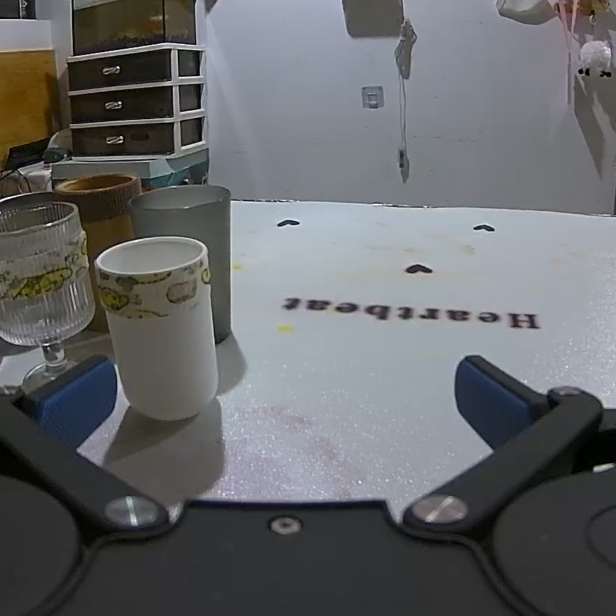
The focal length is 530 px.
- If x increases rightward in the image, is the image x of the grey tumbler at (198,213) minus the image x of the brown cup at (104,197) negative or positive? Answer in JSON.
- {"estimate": "positive"}
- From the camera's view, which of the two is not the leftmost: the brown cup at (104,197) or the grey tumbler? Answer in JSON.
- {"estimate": "the grey tumbler"}
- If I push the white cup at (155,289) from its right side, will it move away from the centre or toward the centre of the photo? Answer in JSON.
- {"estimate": "away from the centre"}
